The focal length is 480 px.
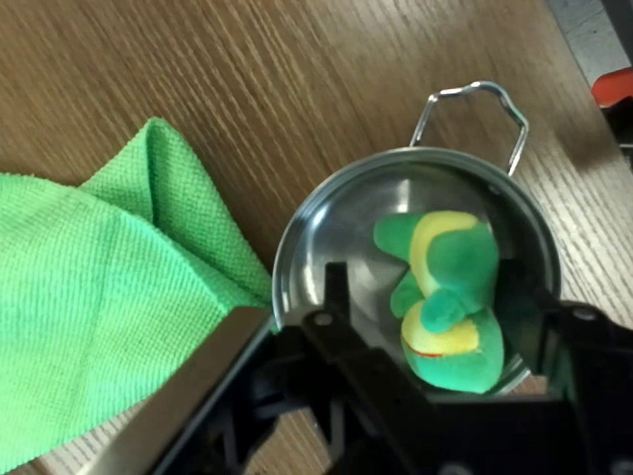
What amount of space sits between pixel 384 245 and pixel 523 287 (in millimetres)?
55

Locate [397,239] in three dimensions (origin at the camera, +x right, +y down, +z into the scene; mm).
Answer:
(30, 1, 175)

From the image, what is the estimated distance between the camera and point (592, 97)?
17.8cm

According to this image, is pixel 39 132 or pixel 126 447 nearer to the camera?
pixel 126 447

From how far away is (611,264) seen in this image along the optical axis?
191 mm

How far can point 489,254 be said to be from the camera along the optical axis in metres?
0.16

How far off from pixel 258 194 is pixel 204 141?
3.0 centimetres

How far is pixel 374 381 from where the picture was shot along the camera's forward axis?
0.311 feet

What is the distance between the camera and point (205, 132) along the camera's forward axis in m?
0.20

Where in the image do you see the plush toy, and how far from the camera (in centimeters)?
(463, 263), 15.5 centimeters

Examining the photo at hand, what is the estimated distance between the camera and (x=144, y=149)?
18.6 cm

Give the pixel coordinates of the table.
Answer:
(604, 224)

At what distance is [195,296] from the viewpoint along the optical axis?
0.20 m

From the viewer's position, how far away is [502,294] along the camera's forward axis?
158mm

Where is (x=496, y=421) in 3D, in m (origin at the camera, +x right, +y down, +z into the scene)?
(0.034, 0.035, 0.090)

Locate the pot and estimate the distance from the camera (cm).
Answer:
(357, 224), 18.6 cm

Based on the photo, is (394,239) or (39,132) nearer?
(394,239)

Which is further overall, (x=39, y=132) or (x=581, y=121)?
(x=39, y=132)

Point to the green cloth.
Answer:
(57, 296)

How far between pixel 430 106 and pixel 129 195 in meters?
0.12
